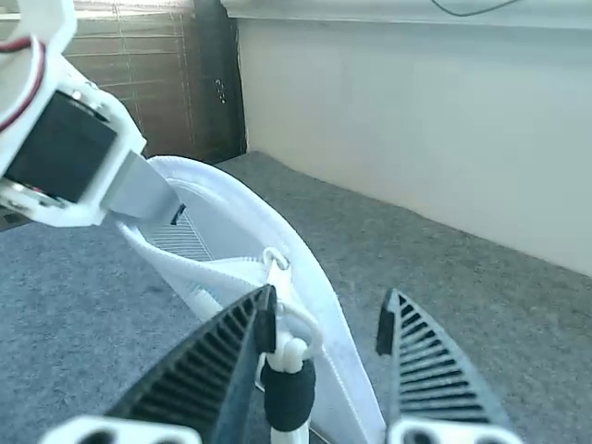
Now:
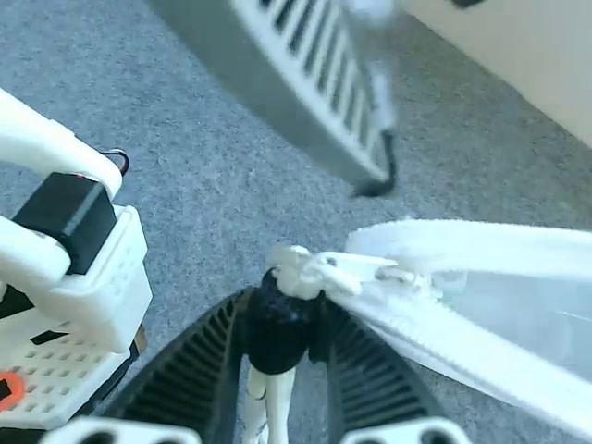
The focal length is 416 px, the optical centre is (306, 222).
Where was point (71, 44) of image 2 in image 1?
out of view
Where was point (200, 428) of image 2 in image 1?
on the gripper
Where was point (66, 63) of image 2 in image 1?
out of view
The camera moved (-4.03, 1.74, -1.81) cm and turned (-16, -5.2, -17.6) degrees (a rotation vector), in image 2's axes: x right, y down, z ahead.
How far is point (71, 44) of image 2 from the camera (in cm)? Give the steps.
In image 1: out of view, so can't triangulate
Estimated depth ≈ 44.9 cm
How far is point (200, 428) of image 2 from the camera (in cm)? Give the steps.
In image 1: it moves with the camera, so can't triangulate
Estimated depth ≈ 7.9 cm
